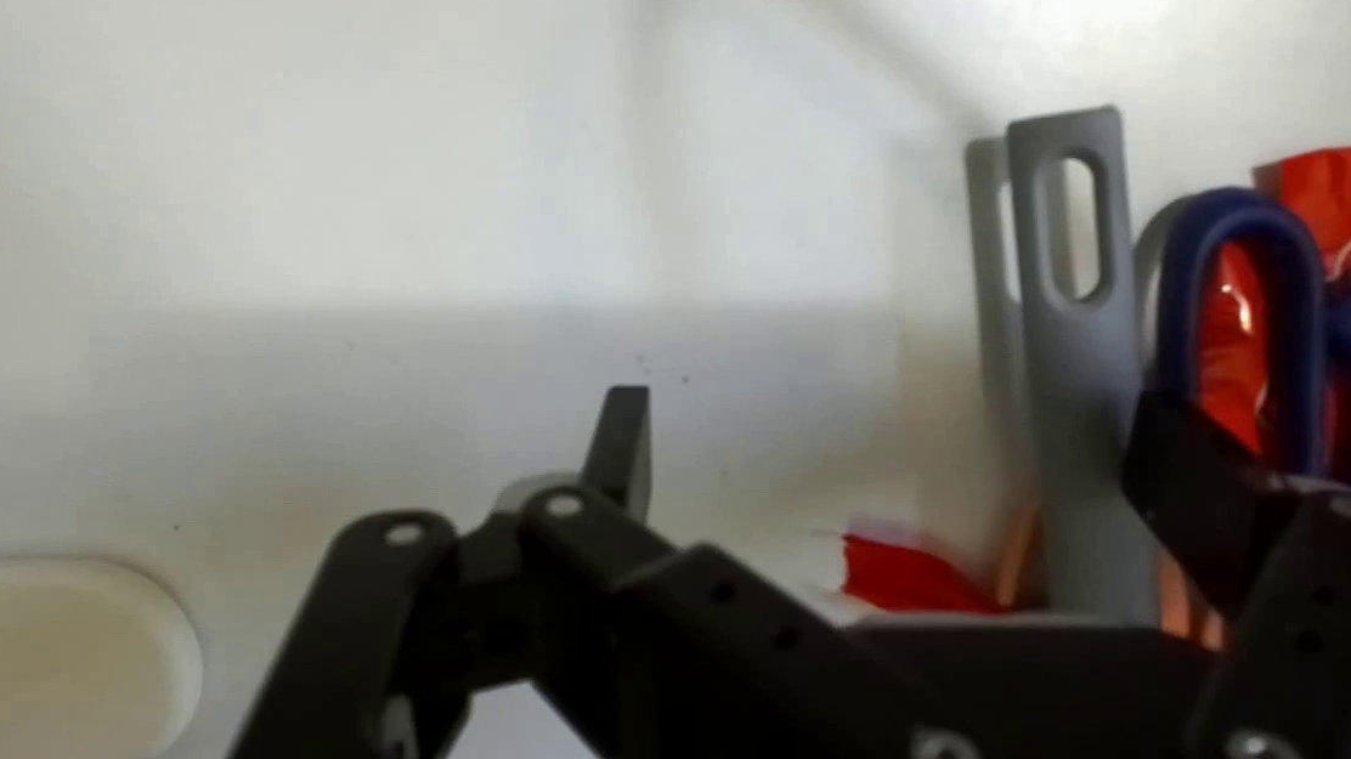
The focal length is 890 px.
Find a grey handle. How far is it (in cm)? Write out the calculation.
Position in the image: (1080, 332)
Edges: (1028, 374), (1139, 365)
Apparent size = √((1139 − 1028)² + (374 − 365)²) = 111 px
True size ≈ 2.0 cm
Distance = focal length × true size / apparent size = 890 × 2.0 / 111 = 16.0 cm
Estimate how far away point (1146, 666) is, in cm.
9.0
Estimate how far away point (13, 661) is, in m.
0.194
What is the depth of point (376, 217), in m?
0.181
